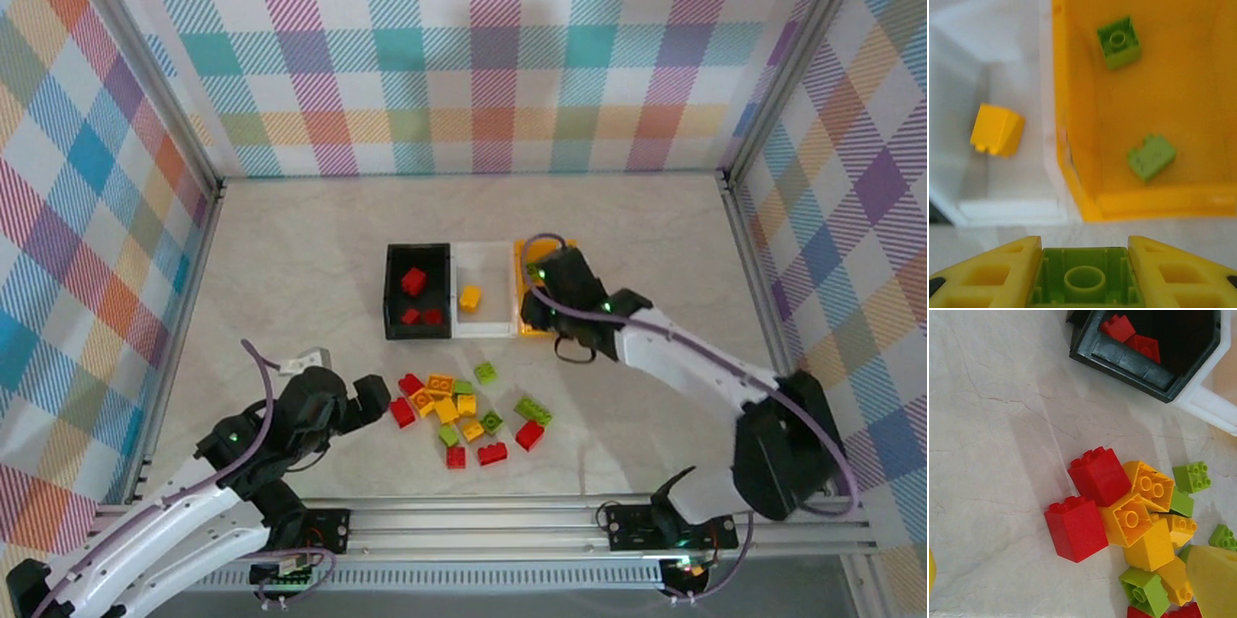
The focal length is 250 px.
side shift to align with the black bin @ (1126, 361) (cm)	right 6.0
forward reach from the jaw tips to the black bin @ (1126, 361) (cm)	17.3
